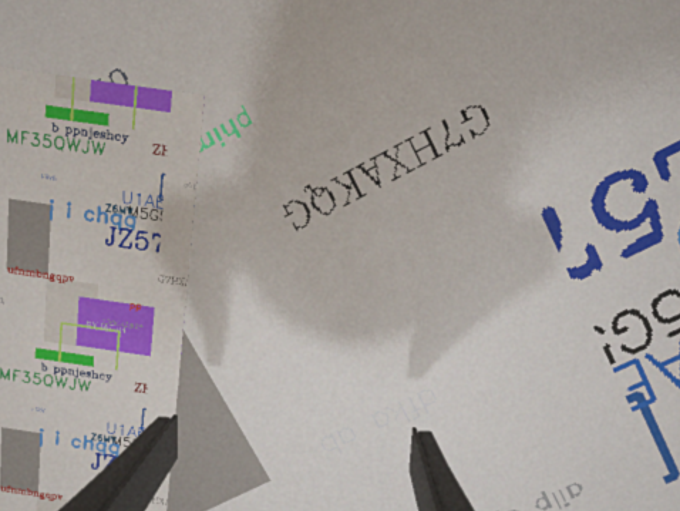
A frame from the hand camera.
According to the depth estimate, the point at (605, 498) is 155 mm from the camera.
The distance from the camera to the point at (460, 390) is 151 mm.
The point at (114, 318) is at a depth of 150 mm.
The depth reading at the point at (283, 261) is 146 mm.
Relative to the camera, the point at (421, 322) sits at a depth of 148 mm.
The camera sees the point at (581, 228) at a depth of 142 mm.
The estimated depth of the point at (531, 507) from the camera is 157 mm.
